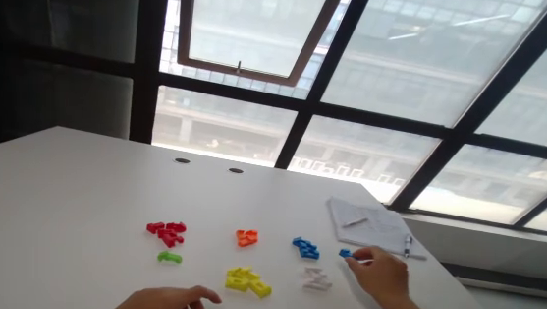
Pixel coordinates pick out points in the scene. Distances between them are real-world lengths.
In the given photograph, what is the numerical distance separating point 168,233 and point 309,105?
1.30 metres

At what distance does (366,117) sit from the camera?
1.78 meters

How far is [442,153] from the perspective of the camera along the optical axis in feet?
6.36

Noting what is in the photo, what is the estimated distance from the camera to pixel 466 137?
194.1cm

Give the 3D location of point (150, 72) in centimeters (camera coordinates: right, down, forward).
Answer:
(-61.2, -52.1, 163.0)

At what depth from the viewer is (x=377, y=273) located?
1.603ft

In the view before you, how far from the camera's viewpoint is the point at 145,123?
168.2cm

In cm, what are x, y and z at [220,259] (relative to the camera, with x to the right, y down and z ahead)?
(-9.6, 25.4, 52.7)

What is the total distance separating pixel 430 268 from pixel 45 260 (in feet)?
2.81

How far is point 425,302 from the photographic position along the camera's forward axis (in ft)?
1.85

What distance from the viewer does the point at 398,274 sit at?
49.3 cm

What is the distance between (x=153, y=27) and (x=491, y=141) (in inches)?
73.88

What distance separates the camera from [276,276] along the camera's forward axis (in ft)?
1.67

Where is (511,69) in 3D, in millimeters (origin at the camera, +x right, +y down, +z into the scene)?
(1060, -467, 1839)

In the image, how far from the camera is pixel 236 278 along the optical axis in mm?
453
